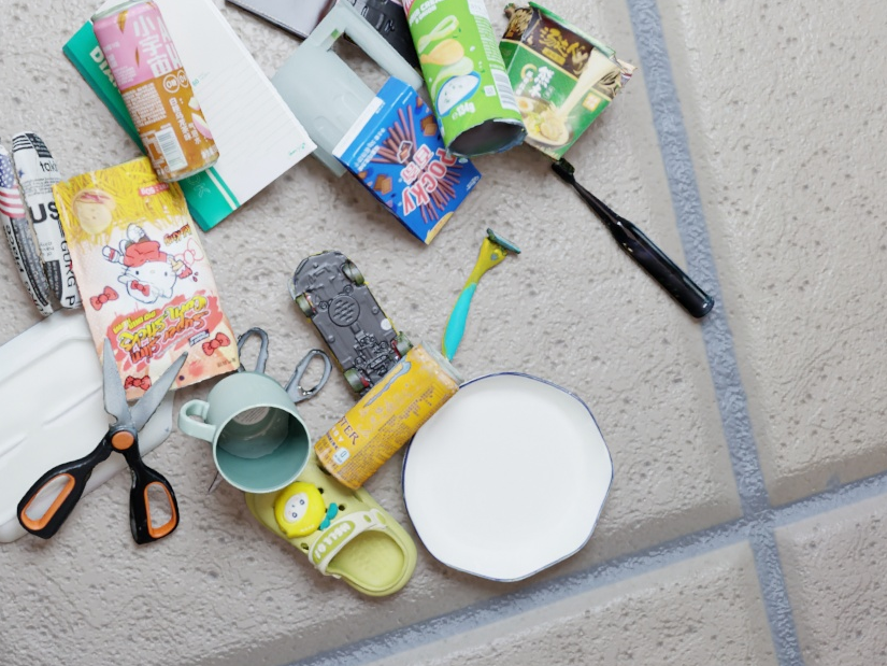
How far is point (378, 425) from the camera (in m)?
0.88
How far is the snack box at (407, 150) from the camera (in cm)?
87.7
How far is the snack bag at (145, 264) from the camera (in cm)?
88.5
